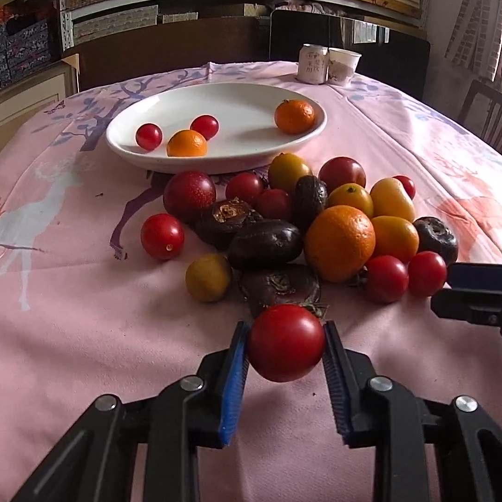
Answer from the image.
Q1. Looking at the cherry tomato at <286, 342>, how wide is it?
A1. Looks like 3.0 cm.

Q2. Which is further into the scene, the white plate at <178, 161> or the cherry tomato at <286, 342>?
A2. I think the white plate.

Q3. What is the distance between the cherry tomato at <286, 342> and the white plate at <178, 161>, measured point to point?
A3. 17.7 cm

